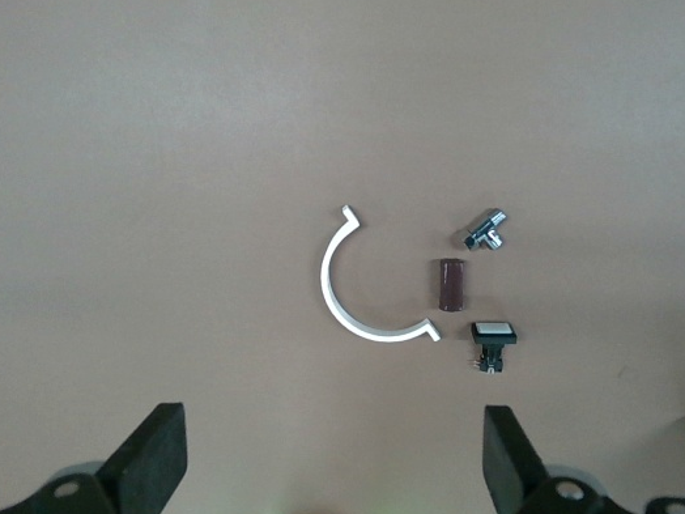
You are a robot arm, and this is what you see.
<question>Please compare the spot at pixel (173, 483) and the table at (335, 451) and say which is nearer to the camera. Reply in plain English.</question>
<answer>Comparing how far the spot at pixel (173, 483) and the table at (335, 451) are from the camera, the nearer is the spot at pixel (173, 483).</answer>
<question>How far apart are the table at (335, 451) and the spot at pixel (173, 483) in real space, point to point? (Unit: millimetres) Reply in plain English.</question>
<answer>The segment joining the table at (335, 451) and the spot at pixel (173, 483) has a length of 582 millimetres.</answer>
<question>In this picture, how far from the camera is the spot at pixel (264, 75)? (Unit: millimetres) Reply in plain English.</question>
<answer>The camera is separated from the spot at pixel (264, 75) by 601 millimetres.</answer>
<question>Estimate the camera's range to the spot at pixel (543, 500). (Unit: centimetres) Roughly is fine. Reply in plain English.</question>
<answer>The camera is separated from the spot at pixel (543, 500) by 10 centimetres.</answer>
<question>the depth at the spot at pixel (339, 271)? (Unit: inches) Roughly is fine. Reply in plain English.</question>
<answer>In this image, the depth of the spot at pixel (339, 271) is roughly 25 inches.</answer>
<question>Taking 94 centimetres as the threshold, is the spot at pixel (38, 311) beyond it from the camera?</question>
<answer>nope</answer>
